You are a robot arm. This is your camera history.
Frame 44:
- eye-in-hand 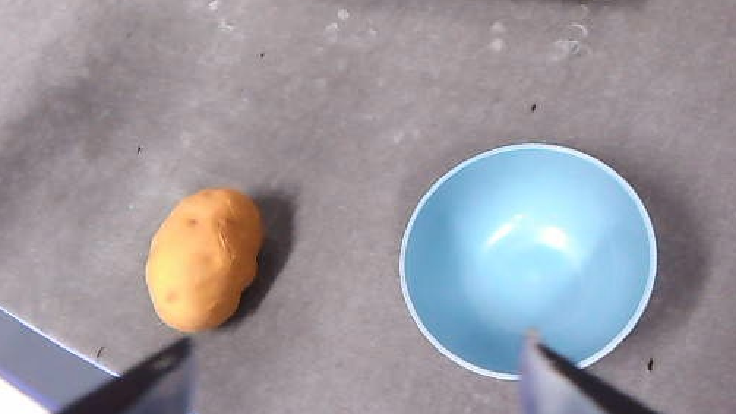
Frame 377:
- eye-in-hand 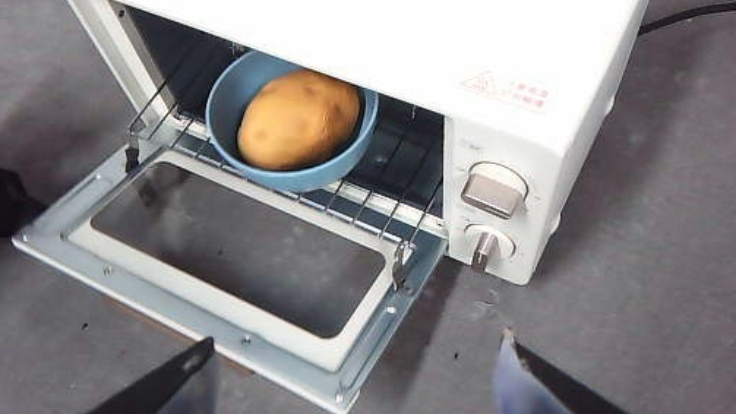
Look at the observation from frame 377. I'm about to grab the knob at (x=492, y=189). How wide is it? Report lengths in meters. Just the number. 0.035
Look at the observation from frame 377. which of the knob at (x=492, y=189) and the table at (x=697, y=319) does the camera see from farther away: table
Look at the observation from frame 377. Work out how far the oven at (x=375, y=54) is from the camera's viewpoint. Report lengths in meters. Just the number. 0.381
